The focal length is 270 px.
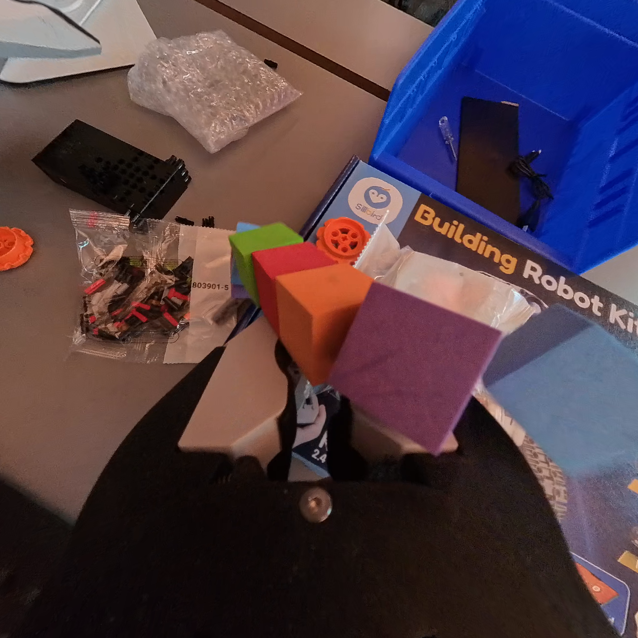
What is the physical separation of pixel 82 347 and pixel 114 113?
251mm

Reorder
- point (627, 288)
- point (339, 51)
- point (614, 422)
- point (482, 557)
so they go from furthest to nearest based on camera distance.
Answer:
point (339, 51) > point (627, 288) > point (614, 422) > point (482, 557)

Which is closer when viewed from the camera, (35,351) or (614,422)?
(614,422)

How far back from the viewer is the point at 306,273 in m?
0.08

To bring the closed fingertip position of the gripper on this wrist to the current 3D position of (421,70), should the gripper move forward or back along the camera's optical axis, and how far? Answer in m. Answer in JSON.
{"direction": "forward", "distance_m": 0.073}

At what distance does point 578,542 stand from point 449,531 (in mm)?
198

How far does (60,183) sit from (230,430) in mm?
321

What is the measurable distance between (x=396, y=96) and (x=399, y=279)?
149 millimetres

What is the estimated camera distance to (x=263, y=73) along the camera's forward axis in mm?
283

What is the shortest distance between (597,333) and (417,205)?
183 mm

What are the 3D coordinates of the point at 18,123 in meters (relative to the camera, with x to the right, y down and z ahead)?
(-0.297, -0.193, 0.264)

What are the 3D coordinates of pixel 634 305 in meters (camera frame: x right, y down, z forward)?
(0.254, -0.011, 0.216)

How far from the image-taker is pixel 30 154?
256 millimetres

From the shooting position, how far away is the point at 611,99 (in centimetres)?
32.3

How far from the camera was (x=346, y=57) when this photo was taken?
1.139 ft

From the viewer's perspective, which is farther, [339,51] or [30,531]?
[339,51]

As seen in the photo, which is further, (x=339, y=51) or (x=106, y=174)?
(x=339, y=51)

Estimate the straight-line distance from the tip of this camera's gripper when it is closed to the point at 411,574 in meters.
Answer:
0.12

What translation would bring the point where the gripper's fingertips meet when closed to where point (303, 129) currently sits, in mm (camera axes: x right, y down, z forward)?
(-18, -201, 153)

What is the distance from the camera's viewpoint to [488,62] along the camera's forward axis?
35.1cm

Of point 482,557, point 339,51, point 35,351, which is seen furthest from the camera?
point 339,51

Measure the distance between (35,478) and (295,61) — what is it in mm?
486

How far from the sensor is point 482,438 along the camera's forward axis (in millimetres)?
65

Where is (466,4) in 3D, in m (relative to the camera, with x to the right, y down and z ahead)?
(0.134, -0.285, 0.243)

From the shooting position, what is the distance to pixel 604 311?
0.688ft

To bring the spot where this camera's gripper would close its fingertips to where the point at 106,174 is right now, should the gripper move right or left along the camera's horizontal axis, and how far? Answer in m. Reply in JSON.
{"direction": "left", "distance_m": 0.181}

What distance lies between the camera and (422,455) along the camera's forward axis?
6.2 cm
